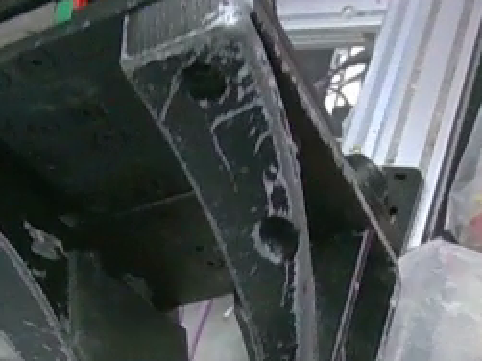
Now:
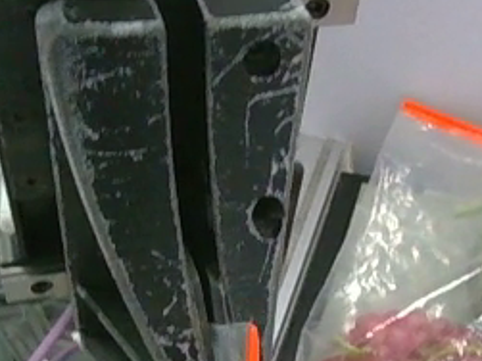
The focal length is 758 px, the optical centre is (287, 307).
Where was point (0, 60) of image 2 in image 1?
moved
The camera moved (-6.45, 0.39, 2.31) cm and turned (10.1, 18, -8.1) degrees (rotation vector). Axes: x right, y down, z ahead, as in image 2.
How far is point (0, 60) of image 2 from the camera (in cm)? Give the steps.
Match in image 1: it moved, so can't triangulate
Estimated depth ≈ 14.6 cm
